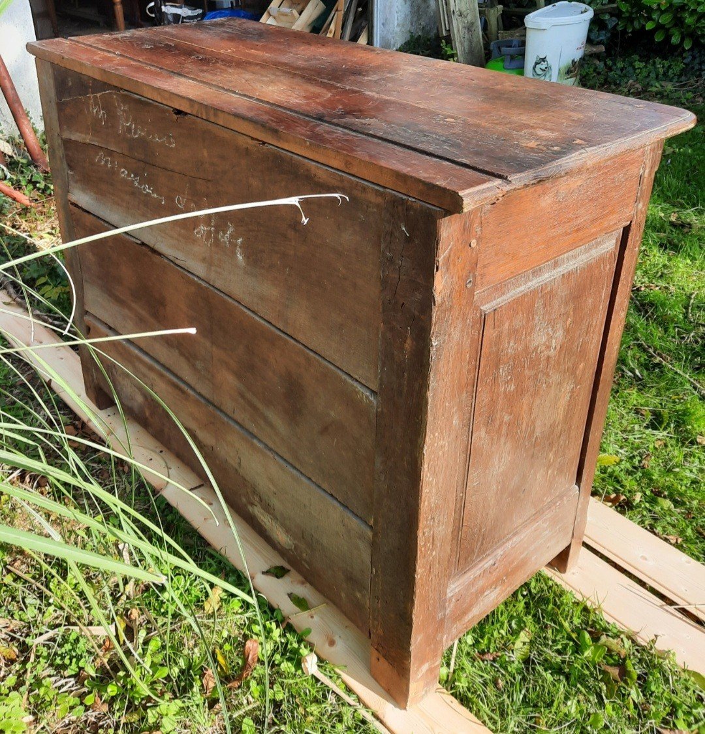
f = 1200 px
[request] If you measured from the camera, would the light wooden plank at pixel <634, 609> or the recessed wood panel at pixel <534, 391> be closer?
[A] the recessed wood panel
[B] the light wooden plank
[reply] [A]
[request] Estimate the true distance between the recessed wood panel at pixel <534, 391> and the wooden cabinet leg at pixel <408, 675>.
[A] 0.5 m
[B] 0.4 m
[reply] [A]
[request] In the actual world, the surface at <630, 432> is how far from the light wooden plank at pixel <634, 609>?
[A] 1.3 m
[B] 0.6 m
[C] 0.3 m
[reply] [B]
